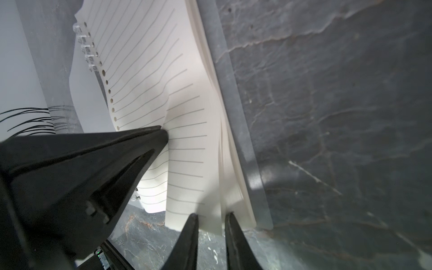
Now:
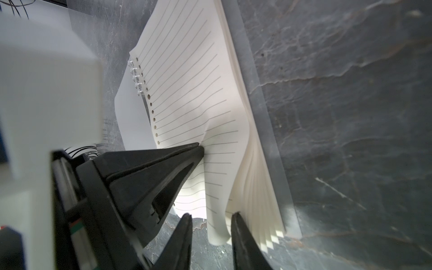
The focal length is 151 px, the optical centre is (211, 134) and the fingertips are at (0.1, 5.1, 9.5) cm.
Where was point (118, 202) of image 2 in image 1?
[22, 205]
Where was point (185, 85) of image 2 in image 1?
[142, 55]
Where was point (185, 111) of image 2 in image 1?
[145, 89]
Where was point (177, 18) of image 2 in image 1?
out of view
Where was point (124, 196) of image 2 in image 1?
[34, 195]
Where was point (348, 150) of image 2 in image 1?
[326, 127]
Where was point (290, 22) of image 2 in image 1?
out of view
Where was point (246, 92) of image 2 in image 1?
[211, 61]
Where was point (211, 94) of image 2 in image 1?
[170, 63]
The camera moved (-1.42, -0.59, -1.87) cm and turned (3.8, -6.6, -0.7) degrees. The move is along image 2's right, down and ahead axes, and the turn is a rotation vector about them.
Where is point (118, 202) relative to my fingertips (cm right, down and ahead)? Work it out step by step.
Same point in image 1: (22, 205)
Lens distortion: small
Corrected for the turn = (22, 205) rotated by (-3.8, 6.6, 0.7) degrees = (56, 206)
Disparity in x = 56 - 118 = -62 px
Pixels from centre = 56 - 211 = -155 px
Depth = (focal length · move right - pixels from centre · move ahead) / disparity = (151 · (-1.42) - (-155) · (-1.87)) / (-62) = (-214.42 - 289.85) / (-62) = -504.27 / (-62) = 8.1 cm
Right of the camera ≈ -5.0 cm
Down from the camera ≈ 3.4 cm
From the fingertips = (right, down, depth) - fingertips = (-5.0, 3.4, 8.1) - (0.1, 5.1, 9.5) = (-5.1, -1.7, -1.4) cm
Between the fingers? no
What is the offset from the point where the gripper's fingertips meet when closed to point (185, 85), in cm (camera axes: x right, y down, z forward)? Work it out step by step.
Same point in image 1: (142, 55)
Lens distortion: small
Corrected for the turn = (142, 55) rotated by (-3.8, 6.6, 0.7) degrees = (165, 70)
Disparity in x = 165 - 185 = -20 px
Pixels from centre = 165 - 211 = -46 px
Depth = (focal length · move right - pixels from centre · move ahead) / disparity = (151 · (-1.42) - (-46) · (-1.87)) / (-20) = (-214.42 - 86.02) / (-20) = -300.44 / (-20) = 15.0 cm
Right of the camera ≈ -2.6 cm
Down from the camera ≈ -4.5 cm
From the fingertips = (right, down, depth) - fingertips = (-2.6, -4.5, 15.0) - (0.1, 5.1, 9.5) = (-2.7, -9.6, 5.5) cm
Between the fingers? no
